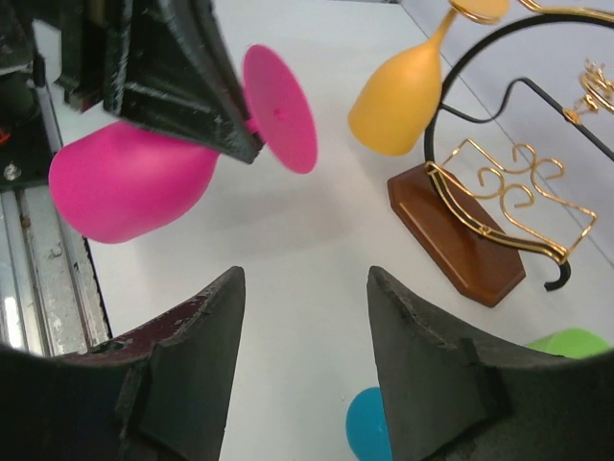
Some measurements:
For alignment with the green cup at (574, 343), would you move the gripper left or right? Right.
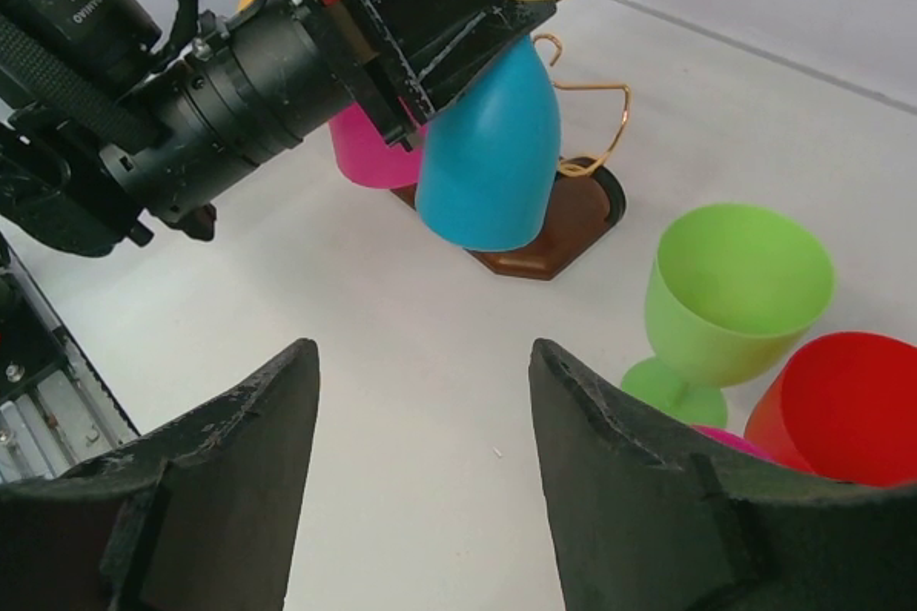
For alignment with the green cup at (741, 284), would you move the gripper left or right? Right.
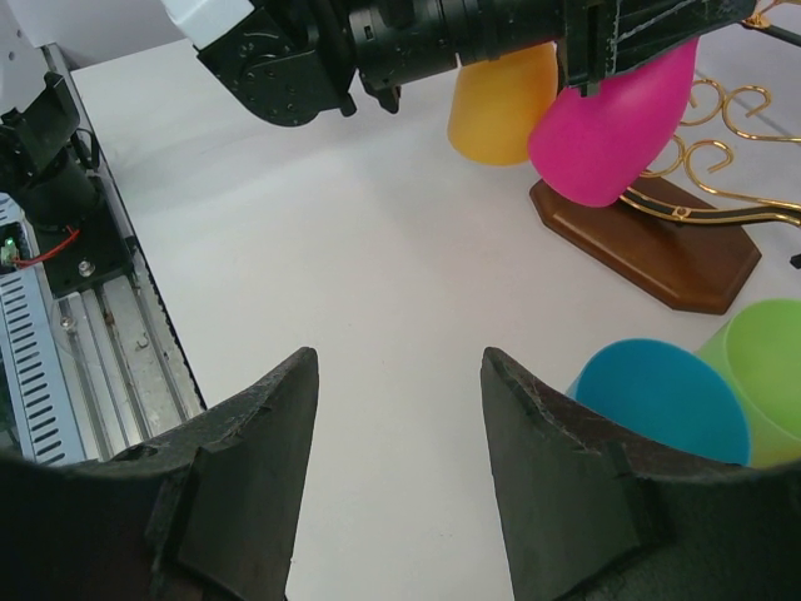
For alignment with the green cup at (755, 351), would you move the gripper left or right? Right.
